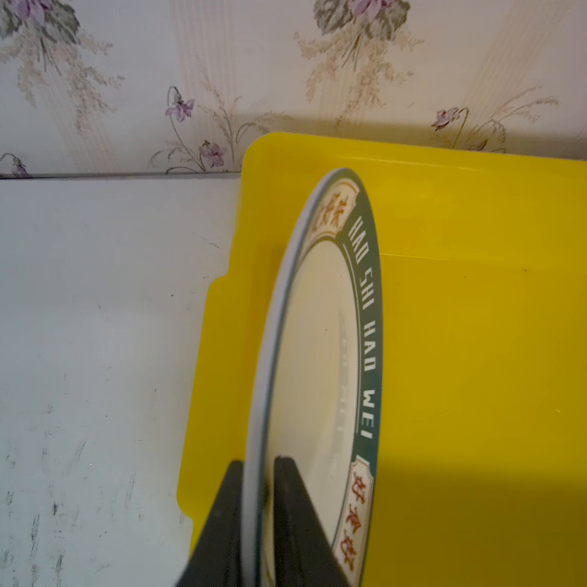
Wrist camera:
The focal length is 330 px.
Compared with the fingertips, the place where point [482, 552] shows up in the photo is lower.
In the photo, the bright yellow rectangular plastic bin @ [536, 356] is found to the right of the gripper.
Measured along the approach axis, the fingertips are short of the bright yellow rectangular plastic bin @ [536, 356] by 11.9 centimeters.
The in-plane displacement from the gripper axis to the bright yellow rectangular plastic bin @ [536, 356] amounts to 19.0 centimeters to the right and 5.1 centimeters down.
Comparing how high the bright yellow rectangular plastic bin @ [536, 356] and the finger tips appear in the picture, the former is higher.
